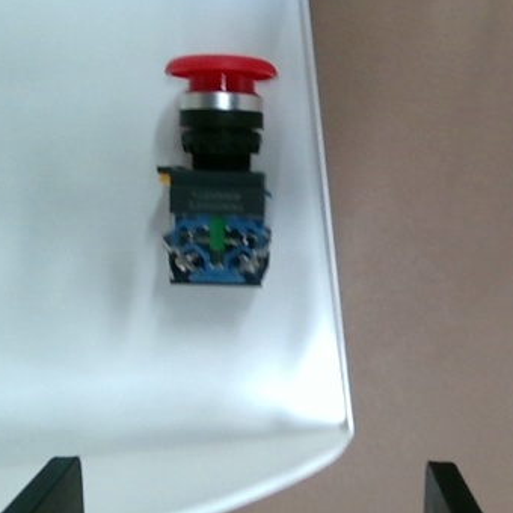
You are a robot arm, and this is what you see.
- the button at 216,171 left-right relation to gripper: left
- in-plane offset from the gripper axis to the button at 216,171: 1.6cm left, then 8.6cm up
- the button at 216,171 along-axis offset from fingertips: 4.3cm
